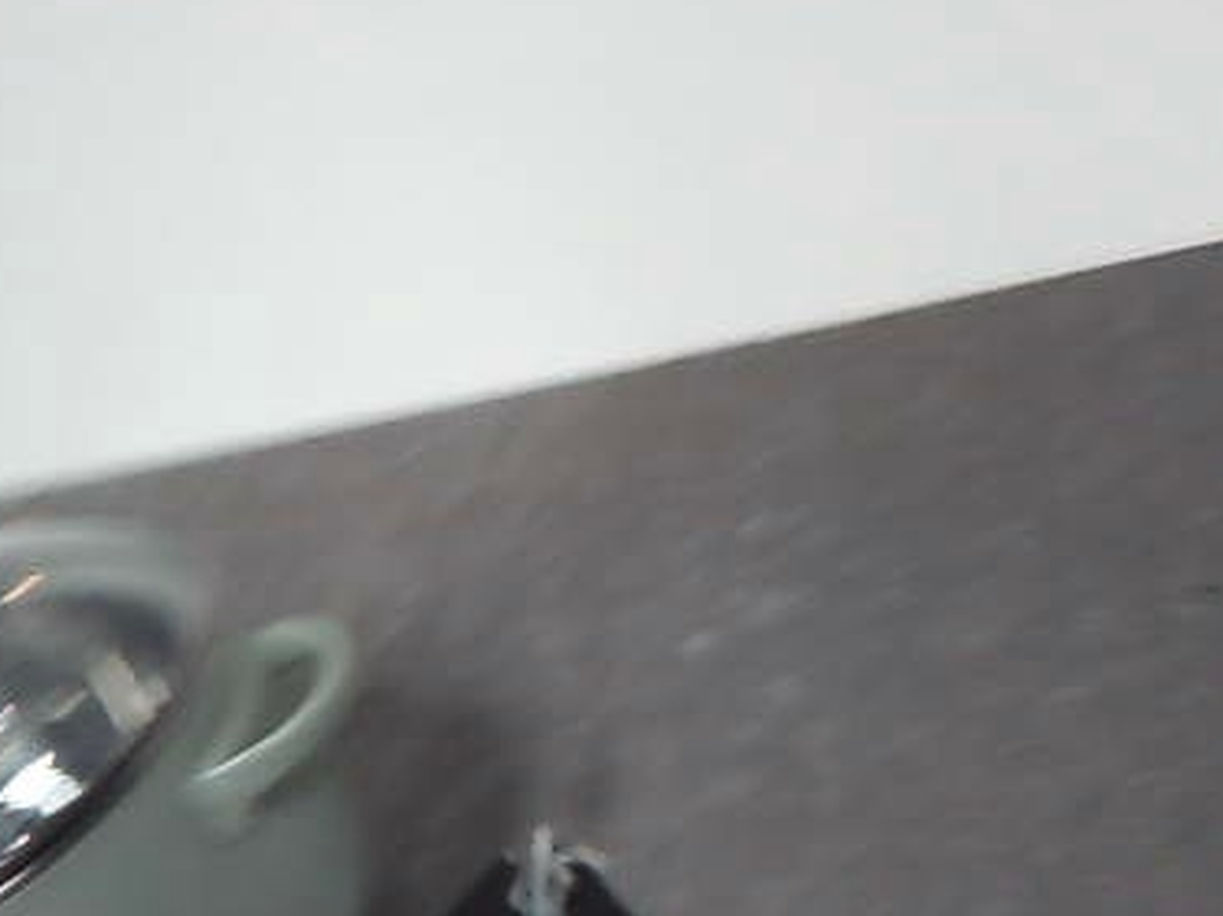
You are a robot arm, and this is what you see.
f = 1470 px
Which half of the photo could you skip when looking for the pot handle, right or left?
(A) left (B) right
(B)

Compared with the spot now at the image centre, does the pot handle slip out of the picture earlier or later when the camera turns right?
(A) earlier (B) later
(A)

